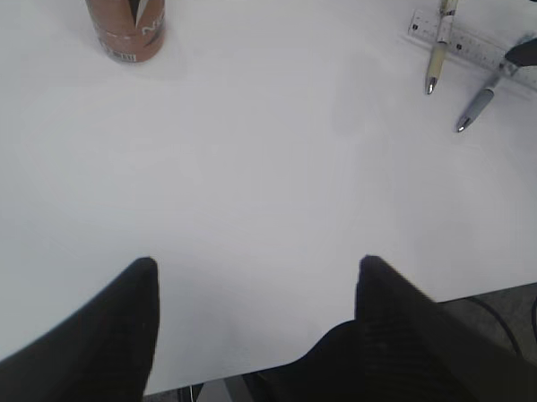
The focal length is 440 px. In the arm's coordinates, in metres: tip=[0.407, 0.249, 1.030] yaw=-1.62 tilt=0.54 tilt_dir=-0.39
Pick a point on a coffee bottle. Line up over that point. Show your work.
Coffee bottle: at (125, 1)
Spot straight below the gripper: (194, 249)
Error right in the picture: about -0.056 m
Error up in the picture: about 0.168 m
Picture right, in the arm's axes = (cos(yaw), sin(yaw)) = (cos(-1.62), sin(-1.62)) = (-0.049, -0.999)
Picture up, in the arm's axes = (-sin(yaw), cos(yaw)) = (0.999, -0.049)
Move = error right * picture right + error up * picture up = -0.056 * (-0.049, -0.999) + 0.168 * (0.999, -0.049) = (0.171, 0.048) m
Goal = tip + move = (0.407, 0.249) + (0.171, 0.048) = (0.578, 0.297) m
Distance to move = sqrt(0.171^2 + 0.048^2) = 0.178 m
Lined up already (within 0.02 m)? 0.178 >= 0.02, so no
